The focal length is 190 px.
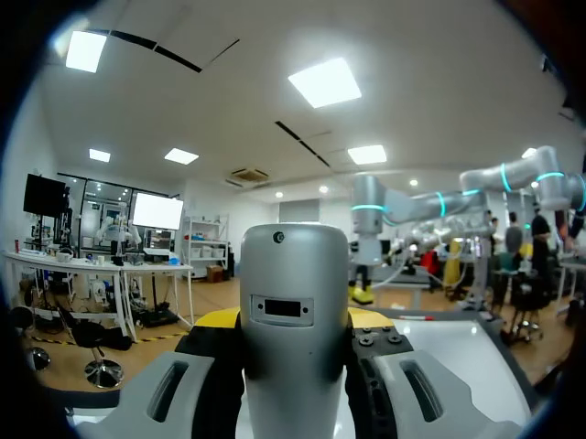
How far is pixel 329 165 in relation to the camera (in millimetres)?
3816

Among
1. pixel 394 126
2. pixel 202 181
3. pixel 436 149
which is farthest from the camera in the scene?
pixel 202 181

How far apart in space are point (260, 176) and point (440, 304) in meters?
4.623

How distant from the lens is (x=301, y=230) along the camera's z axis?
7.5cm

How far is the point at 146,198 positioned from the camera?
5.347ft

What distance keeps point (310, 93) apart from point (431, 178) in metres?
3.512

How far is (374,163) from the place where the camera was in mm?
3482

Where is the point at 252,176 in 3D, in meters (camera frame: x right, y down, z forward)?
(-1.094, -1.193, 4.480)

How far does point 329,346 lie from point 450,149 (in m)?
3.767

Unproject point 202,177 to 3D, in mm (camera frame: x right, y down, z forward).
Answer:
(-2414, -1238, 4413)

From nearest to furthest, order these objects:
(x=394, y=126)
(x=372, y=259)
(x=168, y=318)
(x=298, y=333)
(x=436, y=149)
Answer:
(x=298, y=333) → (x=372, y=259) → (x=168, y=318) → (x=394, y=126) → (x=436, y=149)

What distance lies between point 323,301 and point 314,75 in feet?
6.584

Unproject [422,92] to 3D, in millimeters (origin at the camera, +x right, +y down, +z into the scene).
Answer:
(1395, -1499, 1439)

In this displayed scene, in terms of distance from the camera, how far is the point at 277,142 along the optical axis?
2947 mm

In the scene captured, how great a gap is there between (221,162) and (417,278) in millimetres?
3849

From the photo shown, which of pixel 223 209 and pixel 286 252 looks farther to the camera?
pixel 223 209

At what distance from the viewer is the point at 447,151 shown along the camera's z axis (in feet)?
8.116

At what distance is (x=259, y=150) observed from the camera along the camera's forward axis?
126.59 inches

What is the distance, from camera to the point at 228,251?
493.3cm

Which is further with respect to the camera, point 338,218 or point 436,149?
point 338,218

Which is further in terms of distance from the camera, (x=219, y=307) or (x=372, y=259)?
(x=219, y=307)

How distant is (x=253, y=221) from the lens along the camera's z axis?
19.067ft

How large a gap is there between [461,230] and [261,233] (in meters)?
1.738
